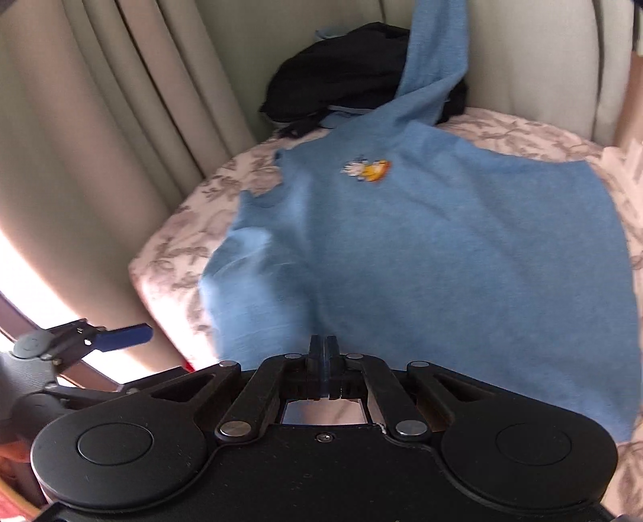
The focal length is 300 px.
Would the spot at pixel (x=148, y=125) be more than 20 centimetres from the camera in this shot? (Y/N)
Y.
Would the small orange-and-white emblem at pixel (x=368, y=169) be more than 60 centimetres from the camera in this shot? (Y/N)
N.
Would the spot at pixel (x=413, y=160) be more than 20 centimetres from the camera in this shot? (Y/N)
Y.
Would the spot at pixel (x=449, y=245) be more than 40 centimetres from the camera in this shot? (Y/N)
N.
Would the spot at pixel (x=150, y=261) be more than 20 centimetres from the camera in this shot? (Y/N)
Y.
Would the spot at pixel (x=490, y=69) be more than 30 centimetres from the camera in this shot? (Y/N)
Y.
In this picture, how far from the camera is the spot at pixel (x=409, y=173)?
31.9 centimetres.
